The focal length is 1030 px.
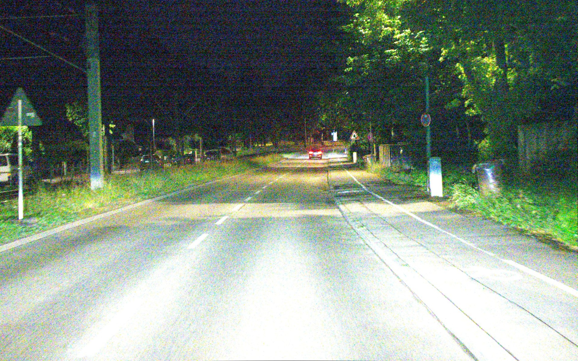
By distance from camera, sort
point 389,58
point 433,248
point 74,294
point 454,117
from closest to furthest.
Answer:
point 74,294 < point 433,248 < point 454,117 < point 389,58

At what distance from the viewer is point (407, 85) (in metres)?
36.3

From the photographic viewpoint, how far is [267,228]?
820 inches

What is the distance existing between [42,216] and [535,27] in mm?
11578

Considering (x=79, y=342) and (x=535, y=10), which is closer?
(x=79, y=342)

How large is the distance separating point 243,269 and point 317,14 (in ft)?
104

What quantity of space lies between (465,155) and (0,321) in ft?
80.4

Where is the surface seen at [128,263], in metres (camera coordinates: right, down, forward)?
(-2.18, 1.19, 14.19)

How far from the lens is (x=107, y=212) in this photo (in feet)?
81.2

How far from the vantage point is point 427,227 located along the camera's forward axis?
19191 mm

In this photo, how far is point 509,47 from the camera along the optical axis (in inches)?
1070

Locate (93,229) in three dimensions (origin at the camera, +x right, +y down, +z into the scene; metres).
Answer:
(-3.85, 1.05, 20.46)

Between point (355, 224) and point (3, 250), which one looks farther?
point (355, 224)

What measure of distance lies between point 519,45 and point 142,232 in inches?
395

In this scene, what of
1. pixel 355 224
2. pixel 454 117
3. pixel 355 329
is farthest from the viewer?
pixel 454 117

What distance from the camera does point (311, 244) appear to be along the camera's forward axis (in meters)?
17.1

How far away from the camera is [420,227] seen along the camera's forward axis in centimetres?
1923

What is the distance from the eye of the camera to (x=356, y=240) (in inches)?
713

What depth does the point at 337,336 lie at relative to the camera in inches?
340

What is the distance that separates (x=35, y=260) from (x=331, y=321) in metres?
6.76

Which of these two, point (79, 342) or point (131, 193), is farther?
point (131, 193)

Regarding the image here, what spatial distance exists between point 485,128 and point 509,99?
6.07 meters

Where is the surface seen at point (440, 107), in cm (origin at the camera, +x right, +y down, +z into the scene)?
(462, -207, 3100)
